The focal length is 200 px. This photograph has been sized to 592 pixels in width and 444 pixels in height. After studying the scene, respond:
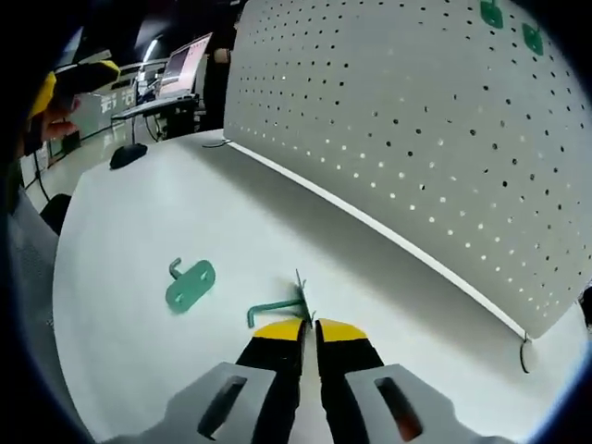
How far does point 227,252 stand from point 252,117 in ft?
0.881

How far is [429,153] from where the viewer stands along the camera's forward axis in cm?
15.6

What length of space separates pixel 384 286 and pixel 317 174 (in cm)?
16.9

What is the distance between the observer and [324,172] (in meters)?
0.253

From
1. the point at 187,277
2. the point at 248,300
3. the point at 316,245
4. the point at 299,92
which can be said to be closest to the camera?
the point at 187,277

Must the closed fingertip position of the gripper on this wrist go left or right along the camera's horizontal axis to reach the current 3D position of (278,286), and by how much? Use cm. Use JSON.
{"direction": "left", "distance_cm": 3.4}

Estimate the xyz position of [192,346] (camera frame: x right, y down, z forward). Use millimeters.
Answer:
(-73, 77, 92)

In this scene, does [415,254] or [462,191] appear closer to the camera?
[462,191]

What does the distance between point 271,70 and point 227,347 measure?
354 mm

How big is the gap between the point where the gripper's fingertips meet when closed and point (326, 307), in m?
0.012

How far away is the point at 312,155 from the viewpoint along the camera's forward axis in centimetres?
25.6

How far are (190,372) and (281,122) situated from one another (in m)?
0.313

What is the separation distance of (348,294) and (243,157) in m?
0.306

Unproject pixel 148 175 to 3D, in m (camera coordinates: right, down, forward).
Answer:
(-0.270, -0.087, 0.241)

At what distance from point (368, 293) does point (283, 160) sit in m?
0.232

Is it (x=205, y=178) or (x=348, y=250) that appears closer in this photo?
(x=348, y=250)

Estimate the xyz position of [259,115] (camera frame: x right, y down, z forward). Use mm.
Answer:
(-84, -194, 293)

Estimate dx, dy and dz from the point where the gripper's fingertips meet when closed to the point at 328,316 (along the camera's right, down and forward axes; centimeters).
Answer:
(0.4, 1.1, 0.4)

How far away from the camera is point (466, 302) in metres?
0.157

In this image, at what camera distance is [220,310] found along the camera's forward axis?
0.388ft

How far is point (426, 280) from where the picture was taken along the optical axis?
17.7 centimetres

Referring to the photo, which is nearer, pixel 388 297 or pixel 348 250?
pixel 388 297

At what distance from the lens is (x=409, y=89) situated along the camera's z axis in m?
0.139

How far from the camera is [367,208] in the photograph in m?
0.230

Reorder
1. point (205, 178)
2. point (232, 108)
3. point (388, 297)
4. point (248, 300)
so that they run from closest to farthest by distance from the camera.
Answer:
point (248, 300) < point (388, 297) < point (205, 178) < point (232, 108)

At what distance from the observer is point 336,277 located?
16.4 centimetres

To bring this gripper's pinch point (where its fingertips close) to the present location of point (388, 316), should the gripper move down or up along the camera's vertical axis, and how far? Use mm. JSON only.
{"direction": "down", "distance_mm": 18}
